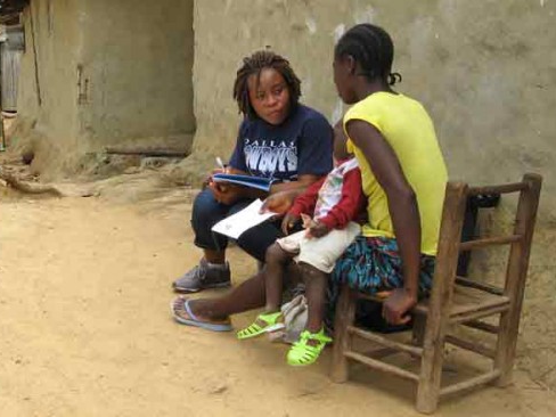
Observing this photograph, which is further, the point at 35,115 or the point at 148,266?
the point at 35,115

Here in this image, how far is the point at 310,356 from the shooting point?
2733 millimetres

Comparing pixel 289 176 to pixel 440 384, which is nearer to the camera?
pixel 440 384

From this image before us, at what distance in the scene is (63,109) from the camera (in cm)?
938

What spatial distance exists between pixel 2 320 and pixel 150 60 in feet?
18.7

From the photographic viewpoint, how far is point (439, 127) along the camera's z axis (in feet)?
11.2

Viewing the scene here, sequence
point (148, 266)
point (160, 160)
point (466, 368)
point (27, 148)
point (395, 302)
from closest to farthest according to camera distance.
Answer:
1. point (395, 302)
2. point (466, 368)
3. point (148, 266)
4. point (160, 160)
5. point (27, 148)

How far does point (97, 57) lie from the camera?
8454mm

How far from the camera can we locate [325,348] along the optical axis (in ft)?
10.6

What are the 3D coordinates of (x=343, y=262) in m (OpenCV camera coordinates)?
(0.23, 0.19, 2.70)

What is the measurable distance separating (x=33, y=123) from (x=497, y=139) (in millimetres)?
9488

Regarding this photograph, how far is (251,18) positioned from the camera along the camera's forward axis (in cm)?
546

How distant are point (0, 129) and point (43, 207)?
8512mm

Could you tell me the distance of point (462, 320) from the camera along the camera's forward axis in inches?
102

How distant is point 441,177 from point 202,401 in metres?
1.18

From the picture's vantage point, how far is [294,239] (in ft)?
9.42

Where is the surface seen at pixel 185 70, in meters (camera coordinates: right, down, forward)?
(-1.09, -1.62, 8.69)

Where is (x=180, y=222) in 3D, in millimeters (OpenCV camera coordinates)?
(-723, 106, 5515)

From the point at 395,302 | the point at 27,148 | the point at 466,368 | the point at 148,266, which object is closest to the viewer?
the point at 395,302

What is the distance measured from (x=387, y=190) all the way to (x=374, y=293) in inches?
15.4

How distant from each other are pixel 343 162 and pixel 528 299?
2.99 feet

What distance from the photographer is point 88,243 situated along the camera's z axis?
16.1 ft

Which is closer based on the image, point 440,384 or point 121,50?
point 440,384
